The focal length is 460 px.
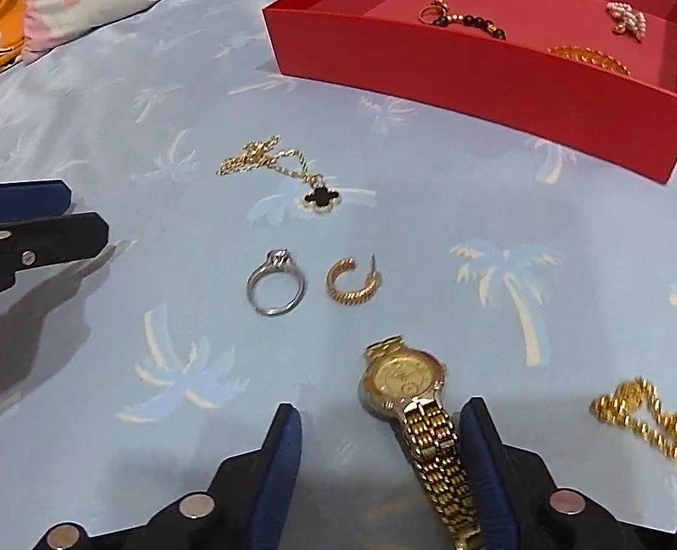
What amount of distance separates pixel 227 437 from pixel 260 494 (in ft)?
0.166

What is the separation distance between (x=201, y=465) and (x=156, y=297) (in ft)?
0.233

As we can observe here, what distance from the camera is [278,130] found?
0.767 feet

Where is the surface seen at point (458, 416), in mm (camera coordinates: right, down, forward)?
(34, 40, 123)

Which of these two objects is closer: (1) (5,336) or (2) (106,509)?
(2) (106,509)

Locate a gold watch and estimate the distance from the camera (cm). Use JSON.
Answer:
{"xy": [405, 384], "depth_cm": 12.4}

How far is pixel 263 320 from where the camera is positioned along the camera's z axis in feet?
0.505

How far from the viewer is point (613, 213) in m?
0.170

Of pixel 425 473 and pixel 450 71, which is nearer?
pixel 425 473

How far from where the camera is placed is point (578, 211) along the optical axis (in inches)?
6.79

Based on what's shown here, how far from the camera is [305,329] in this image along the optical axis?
150 mm

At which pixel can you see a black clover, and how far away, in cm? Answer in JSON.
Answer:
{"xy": [296, 174], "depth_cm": 20.5}

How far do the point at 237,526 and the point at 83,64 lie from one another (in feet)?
1.568

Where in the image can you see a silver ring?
[275,283]

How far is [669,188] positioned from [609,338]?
4.02 inches

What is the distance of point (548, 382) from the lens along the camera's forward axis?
4.98 inches

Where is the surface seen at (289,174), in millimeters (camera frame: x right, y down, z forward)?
(-22, -45, 206)

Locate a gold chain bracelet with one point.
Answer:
(656, 422)

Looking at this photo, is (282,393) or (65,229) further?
(65,229)

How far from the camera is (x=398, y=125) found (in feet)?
0.739

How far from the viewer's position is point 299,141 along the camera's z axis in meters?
0.224
